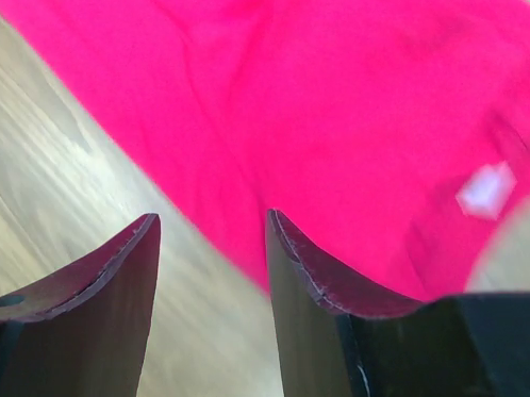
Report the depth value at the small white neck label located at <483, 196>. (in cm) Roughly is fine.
26 cm
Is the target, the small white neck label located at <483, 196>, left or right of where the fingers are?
right
